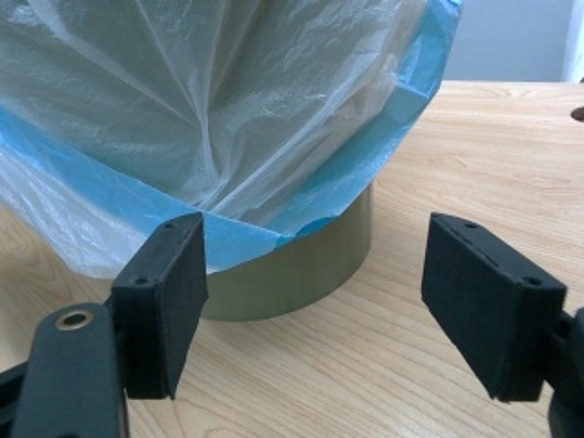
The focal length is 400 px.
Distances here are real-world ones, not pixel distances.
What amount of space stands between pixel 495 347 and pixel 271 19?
0.410 ft

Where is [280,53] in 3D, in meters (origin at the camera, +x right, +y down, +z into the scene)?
(-0.004, -0.061, 0.145)

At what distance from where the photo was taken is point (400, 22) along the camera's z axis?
0.155 meters

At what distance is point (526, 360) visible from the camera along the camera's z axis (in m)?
0.074

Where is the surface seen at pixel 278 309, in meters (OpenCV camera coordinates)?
(-0.008, 0.054, 0.236)

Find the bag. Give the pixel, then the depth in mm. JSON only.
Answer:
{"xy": [187, 101], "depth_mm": 146}

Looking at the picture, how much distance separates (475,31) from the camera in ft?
5.359

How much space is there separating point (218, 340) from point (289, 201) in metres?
0.107

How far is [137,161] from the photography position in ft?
0.539

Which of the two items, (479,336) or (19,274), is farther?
(19,274)

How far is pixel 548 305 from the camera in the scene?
7.1 cm

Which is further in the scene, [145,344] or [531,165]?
[531,165]

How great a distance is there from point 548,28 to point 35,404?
6.200 feet

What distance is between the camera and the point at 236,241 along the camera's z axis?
0.510 ft

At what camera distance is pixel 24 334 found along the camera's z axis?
0.267 m

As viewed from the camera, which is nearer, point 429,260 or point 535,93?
point 429,260

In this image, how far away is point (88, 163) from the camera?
6.56 inches

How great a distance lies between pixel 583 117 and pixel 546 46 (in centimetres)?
145.4

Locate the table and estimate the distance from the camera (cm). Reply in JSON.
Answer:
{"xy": [479, 183], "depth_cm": 31.6}
